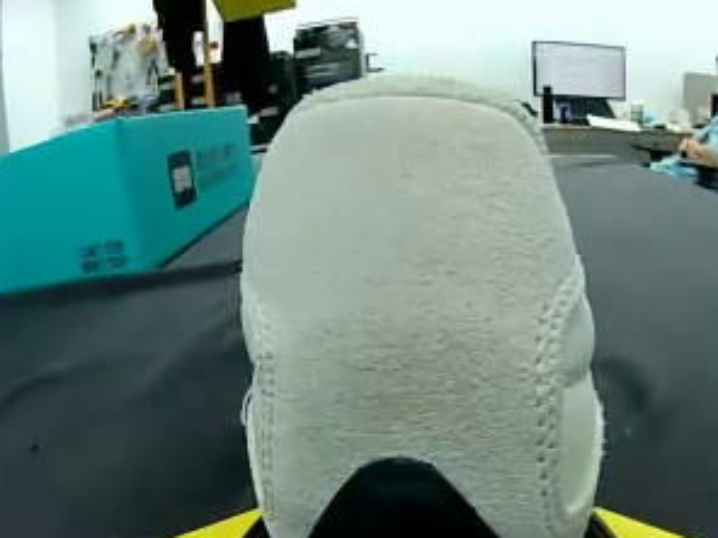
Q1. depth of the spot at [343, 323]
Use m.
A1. 0.080m

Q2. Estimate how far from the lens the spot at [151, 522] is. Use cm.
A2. 14.7cm

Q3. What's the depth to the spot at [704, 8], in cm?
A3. 262.2cm

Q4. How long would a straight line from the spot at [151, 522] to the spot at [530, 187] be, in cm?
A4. 15.4cm

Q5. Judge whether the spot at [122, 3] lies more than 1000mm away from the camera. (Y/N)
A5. Y

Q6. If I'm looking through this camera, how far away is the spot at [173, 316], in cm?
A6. 32.4cm

